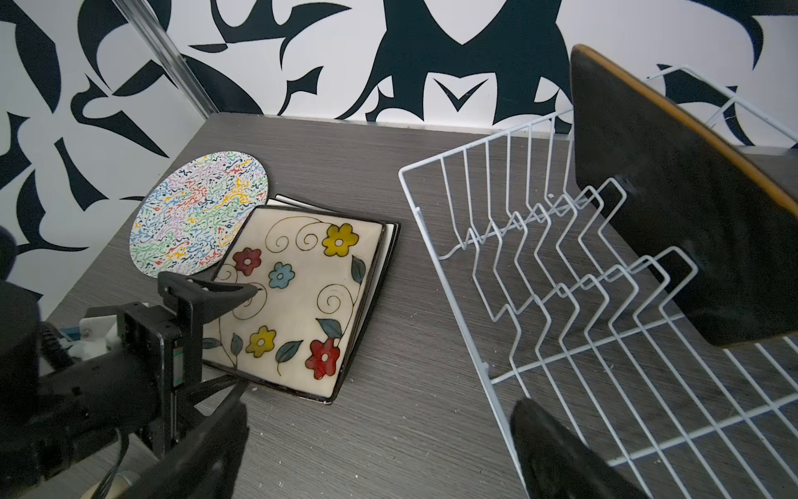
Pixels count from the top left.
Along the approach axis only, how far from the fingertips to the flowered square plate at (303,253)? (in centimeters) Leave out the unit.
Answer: 27.4
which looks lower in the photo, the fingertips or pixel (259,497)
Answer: pixel (259,497)
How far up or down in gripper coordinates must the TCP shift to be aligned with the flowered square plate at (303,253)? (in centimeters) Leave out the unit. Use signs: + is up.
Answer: -8.3
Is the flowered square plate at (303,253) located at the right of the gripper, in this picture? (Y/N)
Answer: N
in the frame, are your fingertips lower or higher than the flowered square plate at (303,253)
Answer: lower
